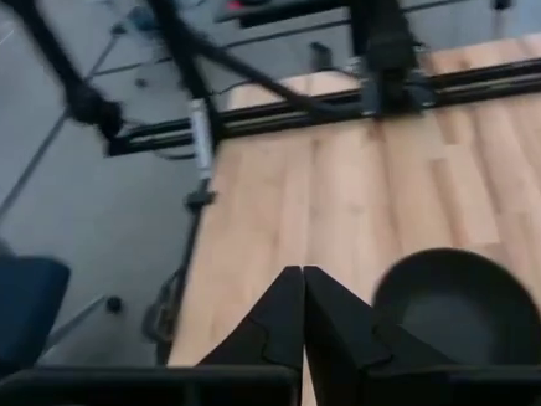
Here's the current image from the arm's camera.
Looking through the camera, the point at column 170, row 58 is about 76 cm away.
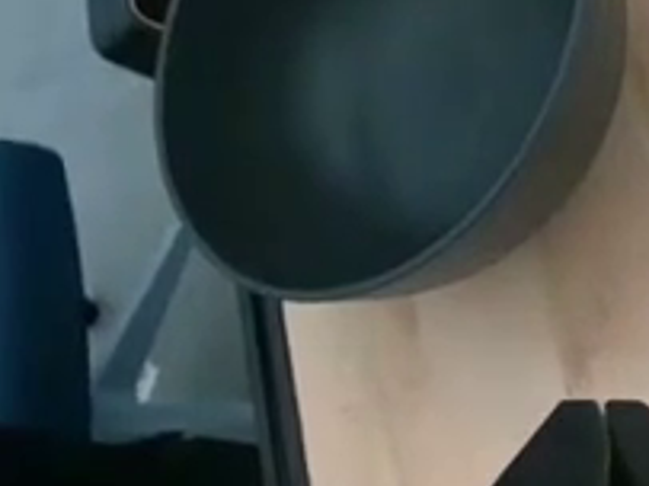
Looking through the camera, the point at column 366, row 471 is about 34 cm away.
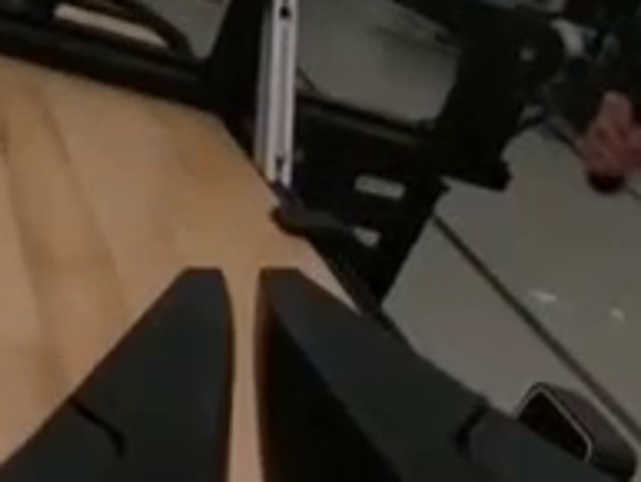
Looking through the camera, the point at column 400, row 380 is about 8 cm away.
